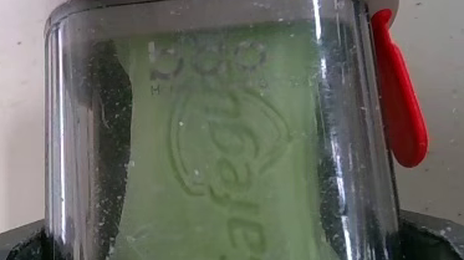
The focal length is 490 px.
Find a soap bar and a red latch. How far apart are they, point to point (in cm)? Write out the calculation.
Soap bar: pixel (209, 240), depth: about 8.1 cm
Red latch: pixel (403, 110), depth: about 9.0 cm
Gap across the image: about 4.3 cm
Depth gap = 9.0 - 8.1 = 0.9 cm
Total distance = sqrt(gap across the image^2 + depth gap^2) = sqrt(4.3^2 + 0.9^2) = 4.4 cm
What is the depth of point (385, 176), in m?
0.084
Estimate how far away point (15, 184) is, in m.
0.159
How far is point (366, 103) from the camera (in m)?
0.086
